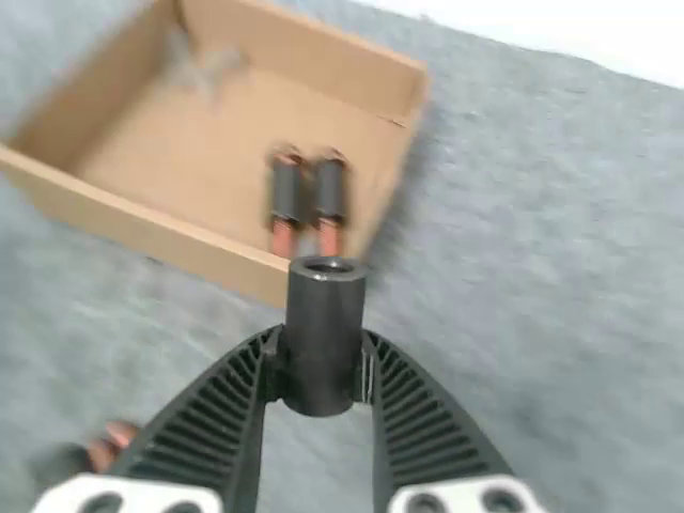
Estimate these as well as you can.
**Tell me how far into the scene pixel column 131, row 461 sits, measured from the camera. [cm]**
7.9 cm

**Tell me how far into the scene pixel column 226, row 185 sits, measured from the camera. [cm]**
26.4 cm

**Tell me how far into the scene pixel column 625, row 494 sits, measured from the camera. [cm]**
19.7 cm

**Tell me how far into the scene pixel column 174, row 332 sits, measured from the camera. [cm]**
21.4 cm

